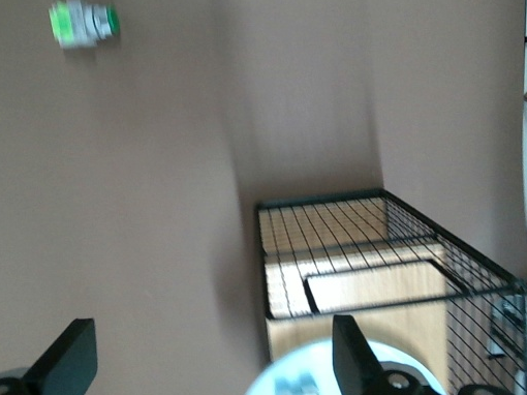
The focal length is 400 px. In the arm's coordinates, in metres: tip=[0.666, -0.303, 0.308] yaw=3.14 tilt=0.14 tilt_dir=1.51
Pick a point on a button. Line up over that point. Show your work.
Button: at (299, 393)
Going straight down, the gripper lands at: (235, 165)
Offset right in the image ≈ 0.053 m
Offset up in the image ≈ -0.155 m
Image right, in the arm's axes = (cos(yaw), sin(yaw)) = (cos(3.14), sin(3.14)) = (-1.000, 0.002)
Image up, in the arm's axes = (-sin(yaw), cos(yaw)) = (-0.002, -1.000)
Move = offset right × image right + offset up × image up = 0.053 × (-1.000, 0.002) + (-0.155) × (-0.002, -1.000) = (-0.053, 0.155) m
Target = tip + move = (0.666, -0.303) + (-0.053, 0.155) = (0.613, -0.148) m
Length of the move = √((-0.053)² + 0.155²) = 0.164 m
Already lined up (within 0.02 m)? 0.164 ≥ 0.02, so no
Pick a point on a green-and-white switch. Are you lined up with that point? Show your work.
Green-and-white switch: at (82, 22)
Going straight down, the gripper lands at: (235, 165)
Offset right in the image ≈ -0.156 m
Offset up in the image ≈ 0.162 m
Image right, in the arm's axes = (cos(yaw), sin(yaw)) = (cos(3.14), sin(3.14)) = (-1.000, 0.002)
Image up, in the arm's axes = (-sin(yaw), cos(yaw)) = (-0.002, -1.000)
Move = offset right × image right + offset up × image up = -0.156 × (-1.000, 0.002) + 0.162 × (-0.002, -1.000) = (0.156, -0.162) m
Target = tip + move = (0.666, -0.303) + (0.156, -0.162) = (0.822, -0.465) m
Length of the move = √(0.156² + (-0.162)²) = 0.225 m
Lined up (within 0.02 m)? 0.225 ≥ 0.02, so no
